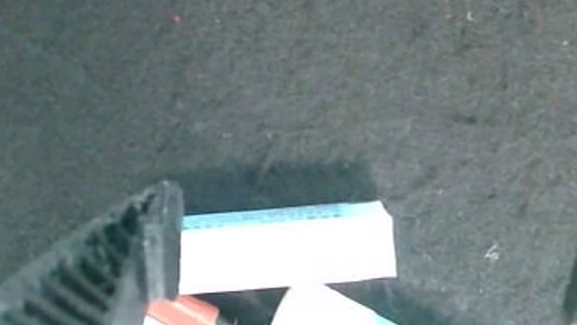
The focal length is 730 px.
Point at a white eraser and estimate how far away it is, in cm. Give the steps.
Location: (335, 241)
Edges: (282, 209), (288, 285)
Size in pixels = sqrt((288 - 282)**2 + (285 - 209)**2) = 76 px
Actual size ~ 1.9 cm
Distance from the camera = focal length * actual size / size in pixels = 730 * 1.9 / 76 = 18.2 cm
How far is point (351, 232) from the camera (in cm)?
18.8
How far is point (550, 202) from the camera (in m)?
0.197
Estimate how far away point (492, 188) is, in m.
0.197
